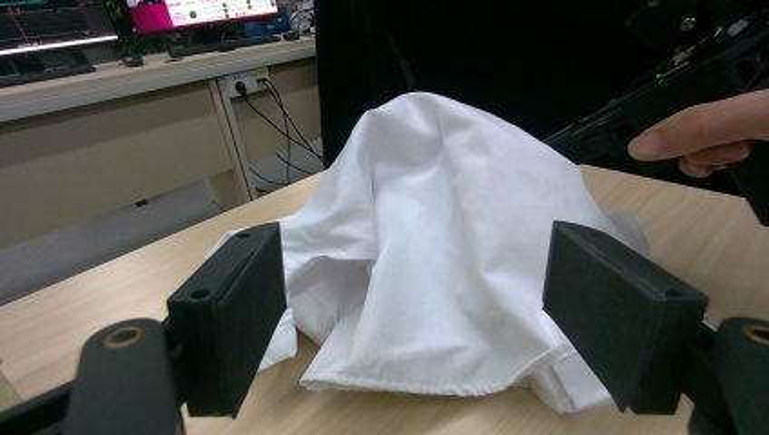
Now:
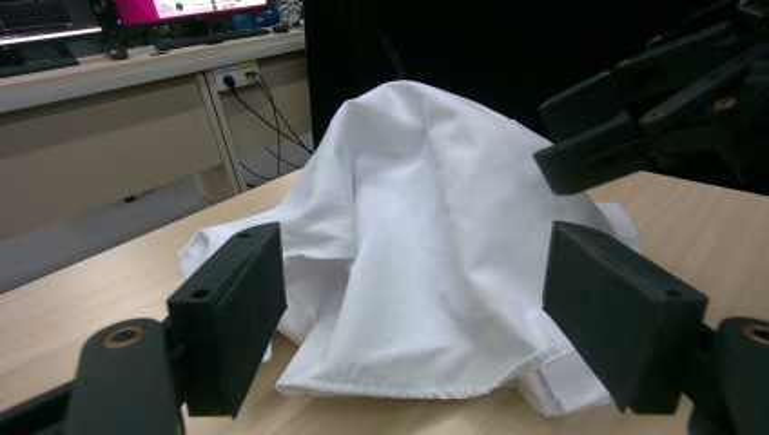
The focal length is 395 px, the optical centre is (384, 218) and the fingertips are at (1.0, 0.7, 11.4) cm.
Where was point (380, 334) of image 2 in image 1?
[400, 332]
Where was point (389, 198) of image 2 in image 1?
[406, 203]
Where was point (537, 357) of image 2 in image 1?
[550, 354]
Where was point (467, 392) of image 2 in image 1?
[483, 389]
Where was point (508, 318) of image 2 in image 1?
[522, 317]
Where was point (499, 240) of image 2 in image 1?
[513, 243]
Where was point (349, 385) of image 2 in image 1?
[371, 379]
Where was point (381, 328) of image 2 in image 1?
[402, 327]
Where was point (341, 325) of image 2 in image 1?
[364, 323]
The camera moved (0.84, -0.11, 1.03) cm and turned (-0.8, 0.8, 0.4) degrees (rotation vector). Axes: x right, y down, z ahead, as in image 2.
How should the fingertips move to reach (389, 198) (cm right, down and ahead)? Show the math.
In image 1: (406, 203)
Lens distortion: small, but the shift is too small to rely on once the turn is undone
Depth by eye ≈ 24.0 cm
Right of the camera = (x - centre x) · depth / focal length = (389 - 384) · 24.0 / 395 = 0.3 cm
Down from the camera = (y - centre y) · depth / focal length = (198 - 218) · 24.0 / 395 = -1.2 cm
Offset = (right, down, depth) - fingertips = (0.3, -1.2, 24.0) - (1.0, 0.7, 11.4) = (-0.7, -1.9, 12.6) cm
Would closing now pinch that exact spot? no
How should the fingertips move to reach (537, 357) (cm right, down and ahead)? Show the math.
In image 1: (550, 354)
Lens distortion: small, but the shift is too small to rely on once the turn is undone
Depth by eye ≈ 17.9 cm
Right of the camera = (x - centre x) · depth / focal length = (537 - 384) · 17.9 / 395 = 6.9 cm
Down from the camera = (y - centre y) · depth / focal length = (357 - 218) · 17.9 / 395 = 6.3 cm
Offset = (right, down, depth) - fingertips = (6.9, 6.3, 17.9) - (1.0, 0.7, 11.4) = (5.9, 5.6, 6.5) cm
Would closing now pinch that exact spot? no
